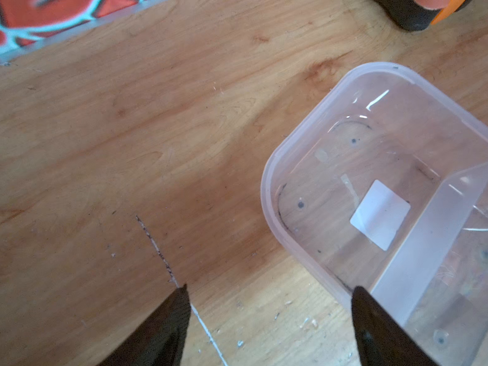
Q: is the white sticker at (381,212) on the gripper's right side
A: Yes.
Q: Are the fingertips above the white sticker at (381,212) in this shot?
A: No.
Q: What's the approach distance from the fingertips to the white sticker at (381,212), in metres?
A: Around 0.08 m.
